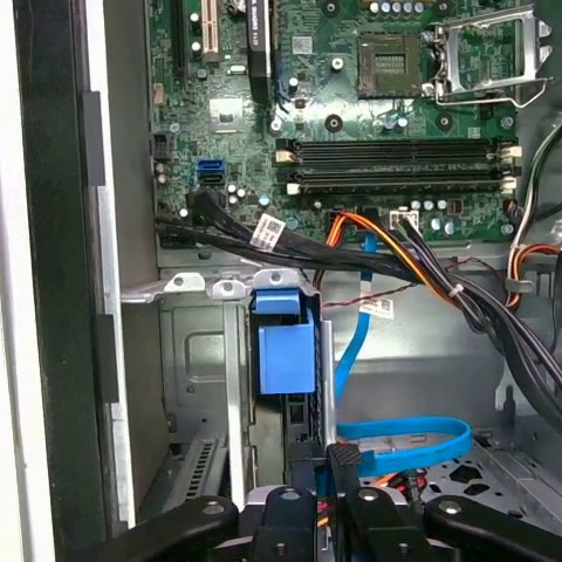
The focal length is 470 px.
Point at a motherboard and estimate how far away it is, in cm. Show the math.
Position in the image: (295, 108)
Edges: (150, 121), (515, 121)
Size in pixels = 515 - 150 = 365 px
True size ~ 24.6 cm
Depth = focal length * true size / size in pixels = 470 * 24.6 / 365 = 31.7 cm
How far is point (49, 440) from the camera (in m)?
0.16
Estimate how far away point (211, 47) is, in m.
0.29
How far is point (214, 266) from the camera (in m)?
0.33
